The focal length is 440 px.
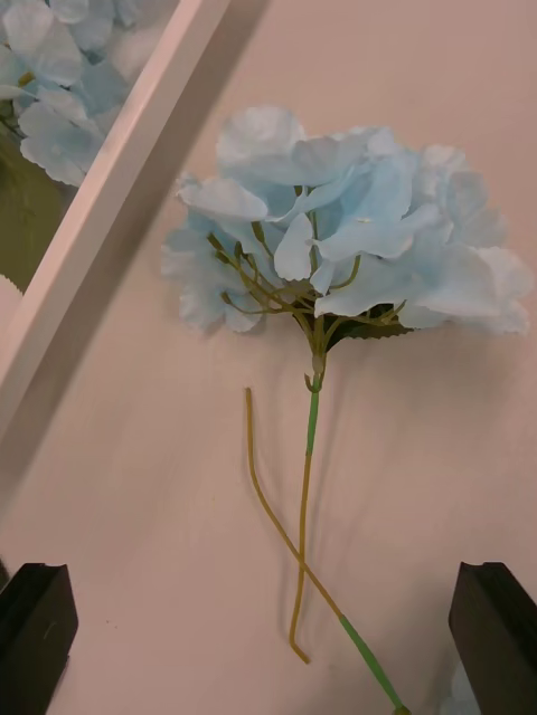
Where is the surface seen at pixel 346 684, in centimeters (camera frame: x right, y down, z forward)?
(4.6, 18.8, 24.9)

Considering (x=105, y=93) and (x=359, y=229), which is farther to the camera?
(x=105, y=93)

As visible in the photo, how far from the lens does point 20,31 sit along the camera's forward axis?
0.687 feet

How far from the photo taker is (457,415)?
251 mm

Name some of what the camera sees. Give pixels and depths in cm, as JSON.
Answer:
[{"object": "blue flowers", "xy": [60, 84], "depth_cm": 22.0}]

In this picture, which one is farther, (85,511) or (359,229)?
(85,511)

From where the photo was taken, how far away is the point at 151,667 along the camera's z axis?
264 millimetres

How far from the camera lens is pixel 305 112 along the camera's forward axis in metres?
0.27

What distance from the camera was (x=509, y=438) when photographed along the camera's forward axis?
0.809ft

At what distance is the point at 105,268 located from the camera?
0.933ft

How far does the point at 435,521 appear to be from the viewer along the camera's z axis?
24.9 centimetres

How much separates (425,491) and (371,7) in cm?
30.0

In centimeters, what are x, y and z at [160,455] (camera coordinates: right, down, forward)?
(-6.5, 6.1, 27.1)

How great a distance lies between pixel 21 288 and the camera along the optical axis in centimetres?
27.1

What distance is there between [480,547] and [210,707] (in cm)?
18.4

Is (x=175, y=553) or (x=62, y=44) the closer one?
(x=62, y=44)

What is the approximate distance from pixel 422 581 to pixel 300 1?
36.6 cm

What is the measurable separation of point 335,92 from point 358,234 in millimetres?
170
